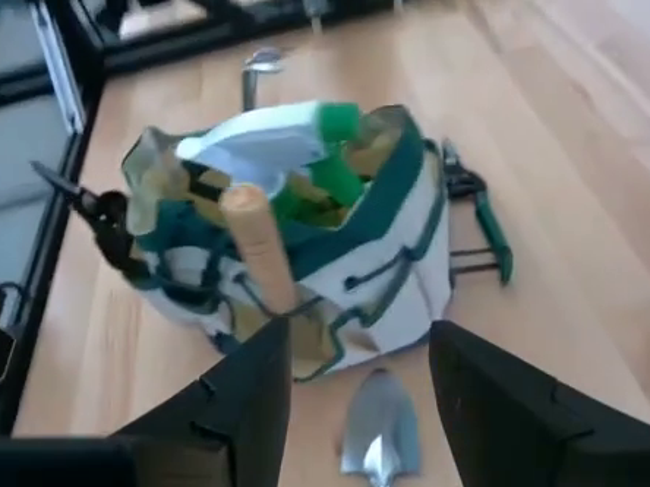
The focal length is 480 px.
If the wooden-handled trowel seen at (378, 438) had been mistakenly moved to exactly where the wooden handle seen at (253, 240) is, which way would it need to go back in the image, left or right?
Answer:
right
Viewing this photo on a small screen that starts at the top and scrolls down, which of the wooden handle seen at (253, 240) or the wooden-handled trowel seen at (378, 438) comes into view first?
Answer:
the wooden handle
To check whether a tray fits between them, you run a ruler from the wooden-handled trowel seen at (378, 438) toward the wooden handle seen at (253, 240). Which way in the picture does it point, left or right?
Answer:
left
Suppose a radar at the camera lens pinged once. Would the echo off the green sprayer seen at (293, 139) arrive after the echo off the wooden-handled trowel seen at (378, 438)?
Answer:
no
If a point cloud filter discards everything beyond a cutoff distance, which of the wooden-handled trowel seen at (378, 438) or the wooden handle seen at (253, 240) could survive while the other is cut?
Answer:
the wooden handle
